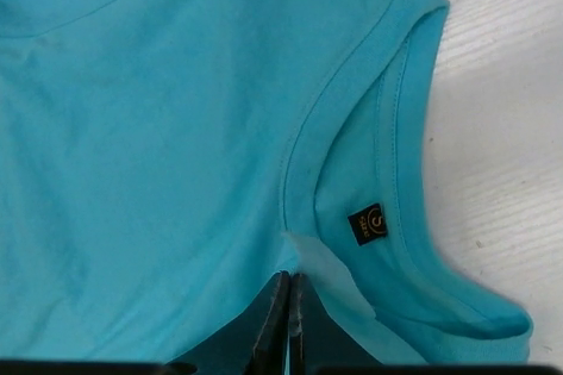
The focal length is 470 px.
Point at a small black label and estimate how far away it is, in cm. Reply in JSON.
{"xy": [369, 224], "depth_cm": 22.9}
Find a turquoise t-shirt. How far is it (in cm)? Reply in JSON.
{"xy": [170, 123], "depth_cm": 24.6}
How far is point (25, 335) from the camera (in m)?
0.314
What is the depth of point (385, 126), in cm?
22.0
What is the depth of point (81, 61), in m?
0.246
